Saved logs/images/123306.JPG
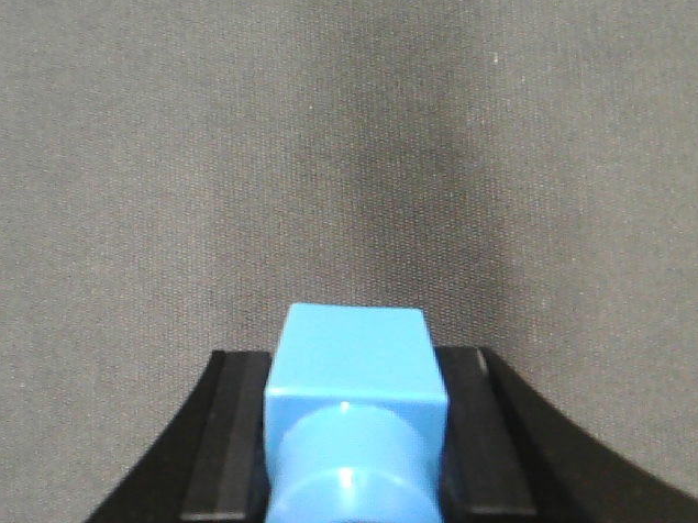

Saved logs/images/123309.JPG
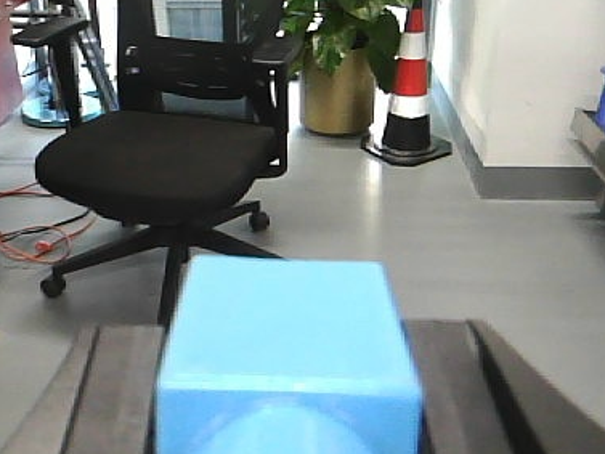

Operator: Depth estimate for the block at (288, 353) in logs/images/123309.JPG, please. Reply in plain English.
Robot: Roughly 8.9 centimeters from the viewpoint.
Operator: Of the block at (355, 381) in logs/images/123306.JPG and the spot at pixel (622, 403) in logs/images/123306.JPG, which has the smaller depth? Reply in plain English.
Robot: The block at (355, 381) in logs/images/123306.JPG, I think.
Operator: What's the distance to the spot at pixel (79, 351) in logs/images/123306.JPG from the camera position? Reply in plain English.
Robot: It's 26.6 centimeters away.
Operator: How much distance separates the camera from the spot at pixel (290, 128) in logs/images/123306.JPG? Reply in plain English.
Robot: Roughly 26.1 centimeters.
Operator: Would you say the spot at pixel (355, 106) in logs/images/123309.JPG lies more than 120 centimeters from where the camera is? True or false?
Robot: true
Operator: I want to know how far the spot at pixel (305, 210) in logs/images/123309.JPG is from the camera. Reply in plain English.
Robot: Approximately 231.2 centimeters.
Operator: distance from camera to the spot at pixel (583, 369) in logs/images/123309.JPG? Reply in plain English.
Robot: That's 172.7 centimeters.
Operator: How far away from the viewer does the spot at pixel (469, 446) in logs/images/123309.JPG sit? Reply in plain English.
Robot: Looks like 8.7 centimeters.
